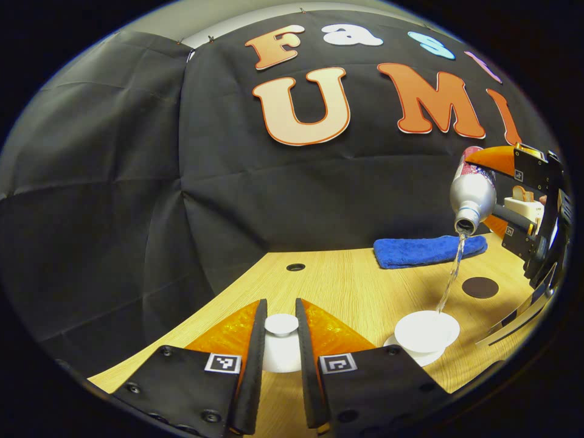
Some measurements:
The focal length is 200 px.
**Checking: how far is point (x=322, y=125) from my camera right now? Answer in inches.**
about 20.7 inches

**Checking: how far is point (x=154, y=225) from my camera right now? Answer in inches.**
about 19.2 inches

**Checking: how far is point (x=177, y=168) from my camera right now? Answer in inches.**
about 23.0 inches

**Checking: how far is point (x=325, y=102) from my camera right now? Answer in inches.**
about 19.6 inches

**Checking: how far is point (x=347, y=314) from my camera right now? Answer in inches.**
about 12.0 inches

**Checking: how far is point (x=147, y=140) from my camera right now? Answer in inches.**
about 17.6 inches

